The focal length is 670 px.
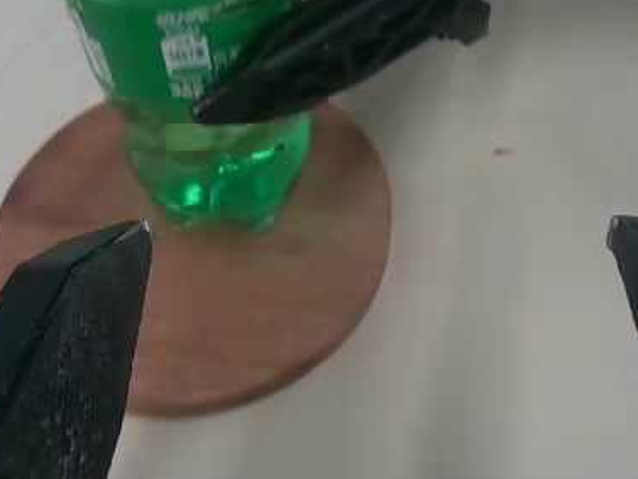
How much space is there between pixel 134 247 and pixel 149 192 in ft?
0.44

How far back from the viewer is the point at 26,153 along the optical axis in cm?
26.0

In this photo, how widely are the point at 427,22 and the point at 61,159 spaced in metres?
0.15

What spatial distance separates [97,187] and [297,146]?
7.8cm

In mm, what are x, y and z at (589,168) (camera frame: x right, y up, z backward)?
(103, 27, -251)

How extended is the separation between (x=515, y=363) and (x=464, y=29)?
0.10 meters

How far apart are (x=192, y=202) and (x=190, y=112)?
0.169 feet

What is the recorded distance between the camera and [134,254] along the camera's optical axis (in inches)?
3.70

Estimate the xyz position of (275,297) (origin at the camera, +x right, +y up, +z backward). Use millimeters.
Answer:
(-14, -18, -211)

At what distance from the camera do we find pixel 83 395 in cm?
7.6

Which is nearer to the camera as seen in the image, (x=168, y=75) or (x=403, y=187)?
(x=168, y=75)

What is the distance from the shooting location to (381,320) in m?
0.22

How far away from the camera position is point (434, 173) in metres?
0.25

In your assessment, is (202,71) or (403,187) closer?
(202,71)

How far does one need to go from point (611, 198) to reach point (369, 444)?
12.7 cm

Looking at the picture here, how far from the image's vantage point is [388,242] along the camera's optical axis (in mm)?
220

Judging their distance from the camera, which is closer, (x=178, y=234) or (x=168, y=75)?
(x=168, y=75)

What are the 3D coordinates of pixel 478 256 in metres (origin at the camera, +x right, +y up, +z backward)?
(0.055, -0.006, -0.231)

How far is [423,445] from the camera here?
0.20 metres

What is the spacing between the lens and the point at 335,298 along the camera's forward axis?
0.21 meters

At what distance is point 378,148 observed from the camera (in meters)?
0.26
